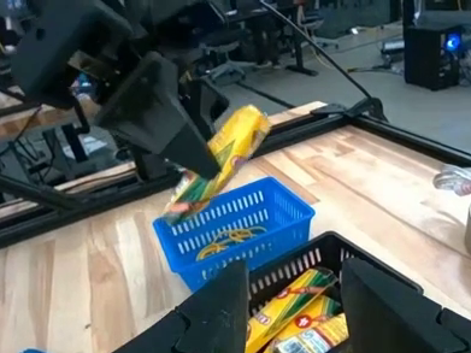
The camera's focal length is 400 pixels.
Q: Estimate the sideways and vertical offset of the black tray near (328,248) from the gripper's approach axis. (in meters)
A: The gripper should go 0.048m right and 0.103m down.
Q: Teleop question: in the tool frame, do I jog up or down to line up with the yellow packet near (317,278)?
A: Move down.
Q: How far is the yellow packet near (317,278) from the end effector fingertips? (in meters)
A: Around 0.233m, I'd say.
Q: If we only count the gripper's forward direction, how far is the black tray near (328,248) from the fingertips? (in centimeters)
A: 23.7cm from the fingertips.
